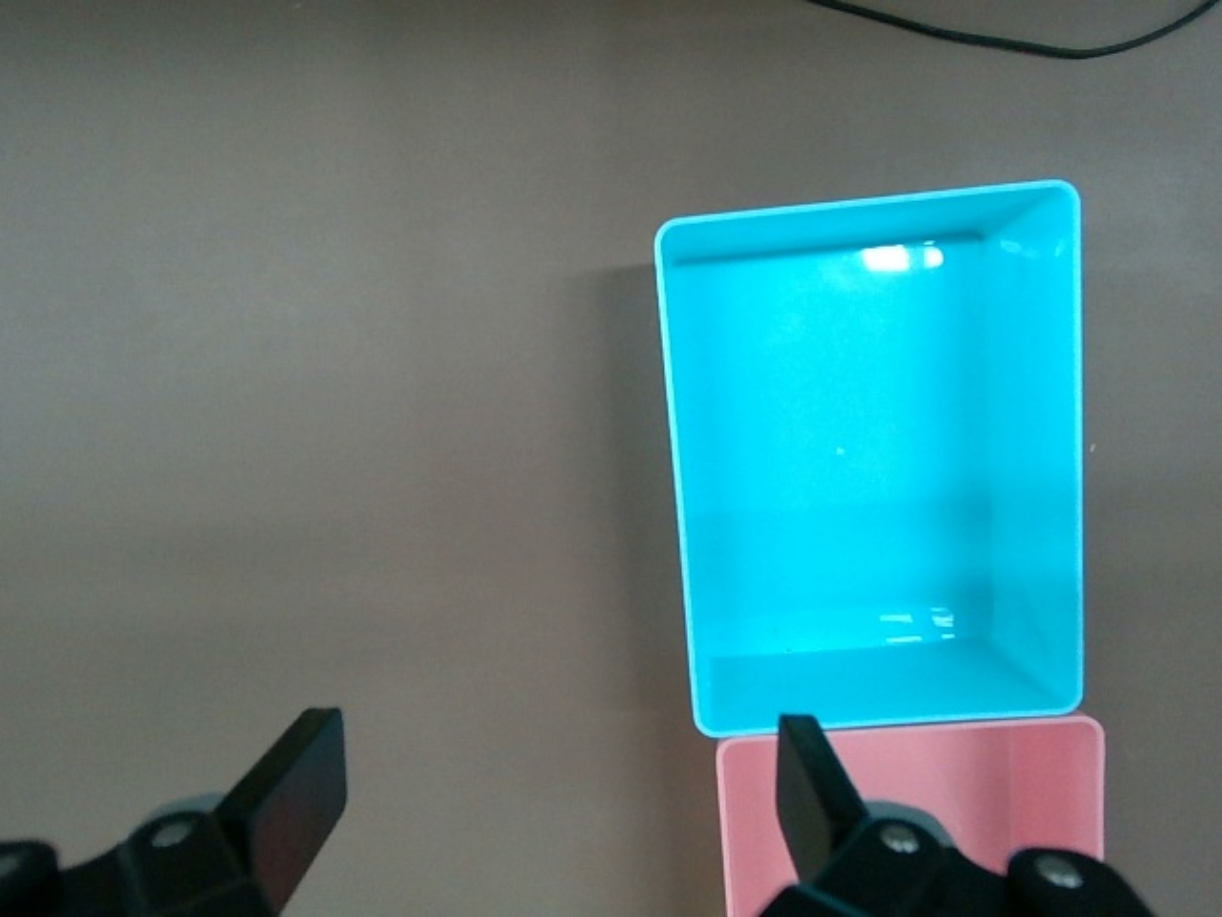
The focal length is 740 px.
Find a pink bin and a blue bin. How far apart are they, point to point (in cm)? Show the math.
Pink bin: pixel (1007, 784), depth ~ 56.5 cm
Blue bin: pixel (875, 354), depth ~ 53.1 cm
Gap across the image ~ 34.6 cm
Depth gap = 56.5 - 53.1 = 3.4 cm
Straight-line distance = sqrt(gap across the image**2 + depth gap**2) = sqrt(34.6**2 + 3.4**2) = 34.8 cm
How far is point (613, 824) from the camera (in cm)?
58.7
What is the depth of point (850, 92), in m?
0.509
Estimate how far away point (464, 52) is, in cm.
51.8
